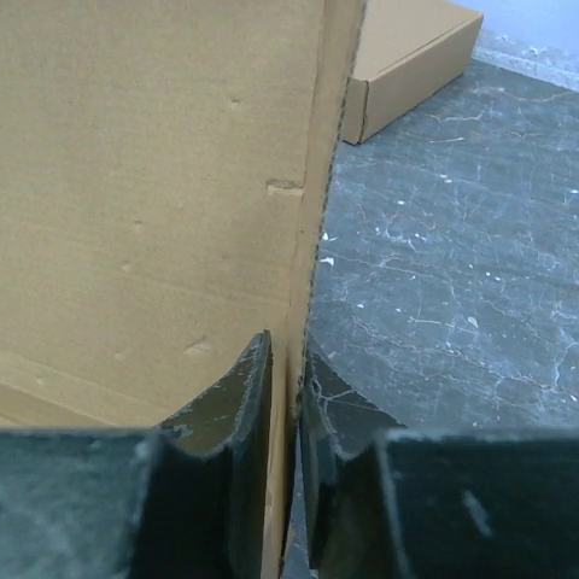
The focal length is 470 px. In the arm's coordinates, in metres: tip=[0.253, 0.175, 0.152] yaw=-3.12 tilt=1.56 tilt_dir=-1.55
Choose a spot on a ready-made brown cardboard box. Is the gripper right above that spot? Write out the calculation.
Ready-made brown cardboard box: pixel (410, 60)
Where the gripper would land: (288, 481)
Error right in the picture: about 0.110 m
Error up in the picture: about 0.338 m
Picture right, in the arm's axes = (cos(yaw), sin(yaw)) = (cos(-3.12), sin(-3.12)) = (-1.000, -0.022)
Picture up, in the arm's axes = (-sin(yaw), cos(yaw)) = (0.022, -1.000)
Move = error right * picture right + error up * picture up = 0.110 * (-1.000, -0.022) + 0.338 * (0.022, -1.000) = (-0.103, -0.340) m
Target = tip + move = (0.253, 0.175) + (-0.103, -0.340) = (0.150, -0.165) m
Distance to move = sqrt((-0.103)^2 + (-0.340)^2) = 0.355 m
Lined up (within 0.02 m)? 0.355 >= 0.02, so no
